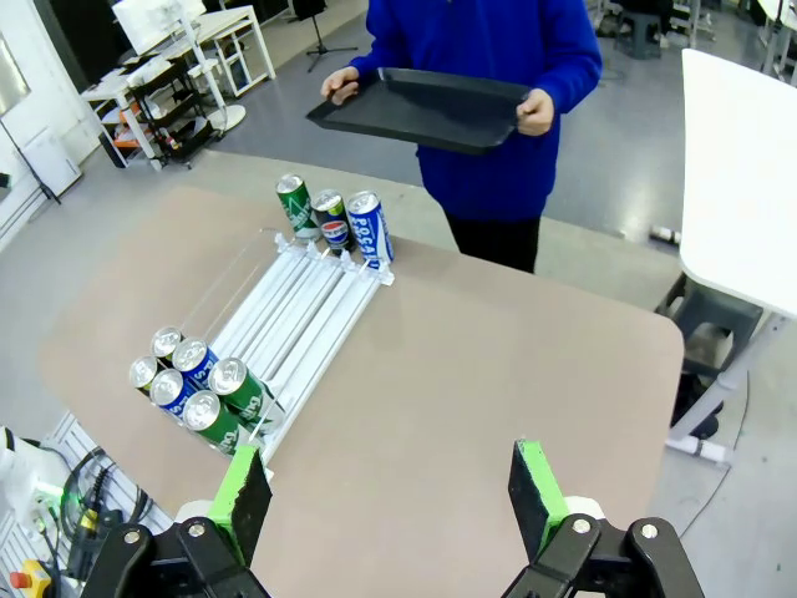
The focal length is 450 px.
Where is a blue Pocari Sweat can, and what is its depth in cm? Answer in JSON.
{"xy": [366, 214], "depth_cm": 67.1}
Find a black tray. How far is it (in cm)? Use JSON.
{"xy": [452, 112], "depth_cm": 70.7}
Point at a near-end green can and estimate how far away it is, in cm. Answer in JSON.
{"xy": [208, 417], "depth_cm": 48.8}
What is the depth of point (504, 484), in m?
0.531
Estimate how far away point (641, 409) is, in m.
0.550
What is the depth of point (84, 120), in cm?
311.6
